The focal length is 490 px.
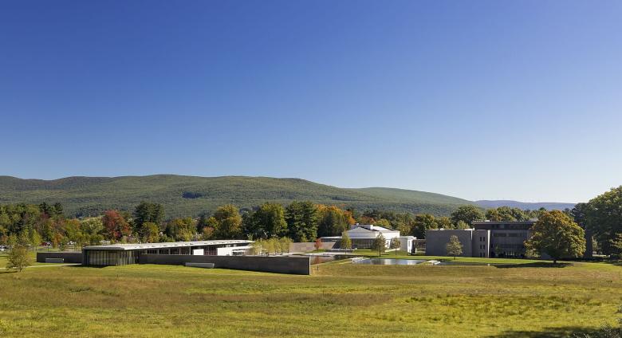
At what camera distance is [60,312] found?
33.5m

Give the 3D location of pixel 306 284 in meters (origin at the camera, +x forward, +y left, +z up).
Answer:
(51.09, 0.46, -12.13)

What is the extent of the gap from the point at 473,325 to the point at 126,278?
36.5m

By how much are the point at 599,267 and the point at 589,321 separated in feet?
183

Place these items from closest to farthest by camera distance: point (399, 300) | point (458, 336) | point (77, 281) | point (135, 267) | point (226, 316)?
point (458, 336)
point (226, 316)
point (399, 300)
point (77, 281)
point (135, 267)

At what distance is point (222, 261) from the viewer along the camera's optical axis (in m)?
72.8

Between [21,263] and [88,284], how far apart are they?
2022cm

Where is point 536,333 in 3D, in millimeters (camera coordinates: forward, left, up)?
(27609, -12728, -9304)

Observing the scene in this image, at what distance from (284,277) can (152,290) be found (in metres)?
19.1

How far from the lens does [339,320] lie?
3162 cm

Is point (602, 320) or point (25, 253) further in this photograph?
point (25, 253)

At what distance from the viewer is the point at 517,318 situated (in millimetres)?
32656

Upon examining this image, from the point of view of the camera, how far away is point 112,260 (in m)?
74.3

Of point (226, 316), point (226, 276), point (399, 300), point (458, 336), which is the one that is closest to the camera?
point (458, 336)

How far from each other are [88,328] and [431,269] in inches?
2123

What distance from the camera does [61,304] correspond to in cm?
3700

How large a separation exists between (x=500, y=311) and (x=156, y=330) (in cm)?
2364

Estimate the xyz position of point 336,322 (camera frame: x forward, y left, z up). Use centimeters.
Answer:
(3100, -164, -974)

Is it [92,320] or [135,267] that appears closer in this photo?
[92,320]

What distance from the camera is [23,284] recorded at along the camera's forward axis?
46156 millimetres

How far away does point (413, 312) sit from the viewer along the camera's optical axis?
35.1 metres

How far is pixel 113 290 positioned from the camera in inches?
1705

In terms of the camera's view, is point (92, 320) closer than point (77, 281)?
Yes
